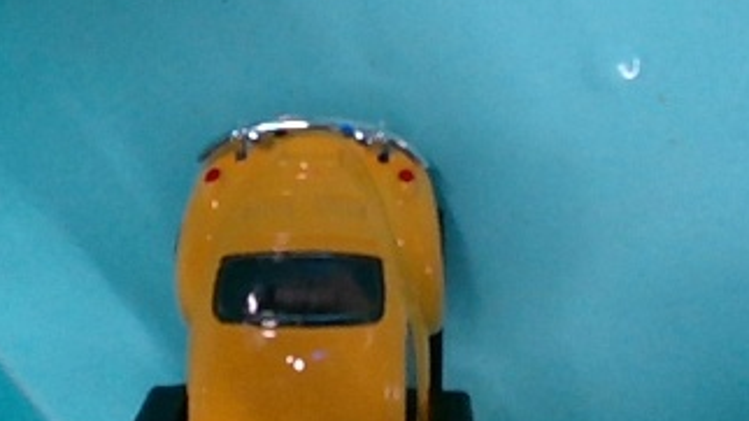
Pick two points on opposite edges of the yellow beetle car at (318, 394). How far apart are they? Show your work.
Physical size ≈ 3.7 cm
Opposite edges: (189, 394), (429, 394)
Size in pixels = 429 - 189 = 240 px
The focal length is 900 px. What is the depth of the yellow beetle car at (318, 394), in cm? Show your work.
Distance from the camera = focal length · physical size / size in pixels = 900 · 3.7 / 240 = 13.9 cm
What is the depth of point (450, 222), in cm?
17.1
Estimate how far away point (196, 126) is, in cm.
17.6
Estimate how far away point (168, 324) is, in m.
0.191
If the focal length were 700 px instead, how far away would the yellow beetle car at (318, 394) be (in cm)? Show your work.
Distance from the camera = focal length · physical size / size in pixels = 700 · 3.7 / 240 = 10.8 cm
